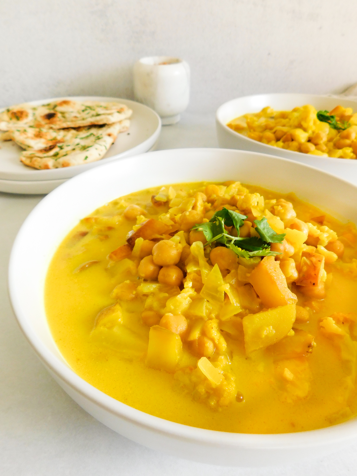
How far off is the cilantro leaf seen at [252, 253] from the chickpea seen at [166, 252] in metres? No need to be exact. 0.04 m
What's the biggest dimension of the cilantro leaf seen at [252, 253] in metres? No need to be exact. It measures roughly 0.02 m.
Tell me the distance from the viewpoint to the chickpea seen at [166, 252]. (Unit: metres) No need to be exact. Close to 0.21 m.
If you stretched a string from the potato chunk seen at [267, 327] straight to the cilantro garnish seen at [237, 241], how long would it be in metres? No need to be exact. Just about 0.04 m.
